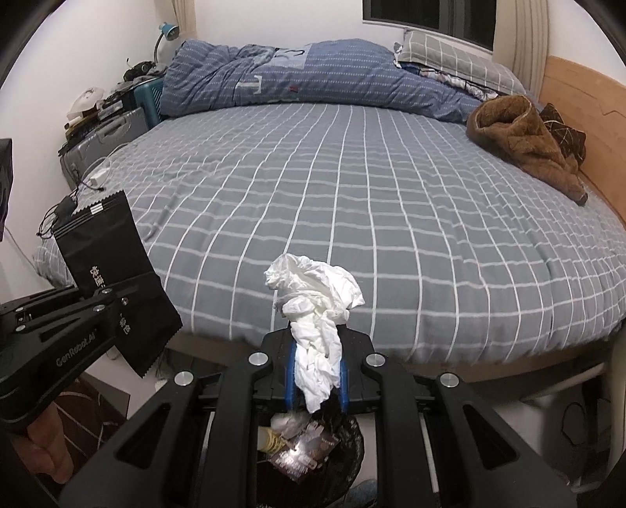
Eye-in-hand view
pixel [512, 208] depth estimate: 34.1 cm.
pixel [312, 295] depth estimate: 9.9 cm.
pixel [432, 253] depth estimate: 26.0 cm.
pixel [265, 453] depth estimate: 40.9 cm.
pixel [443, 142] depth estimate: 57.6 cm.
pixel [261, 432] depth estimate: 44.0 cm.
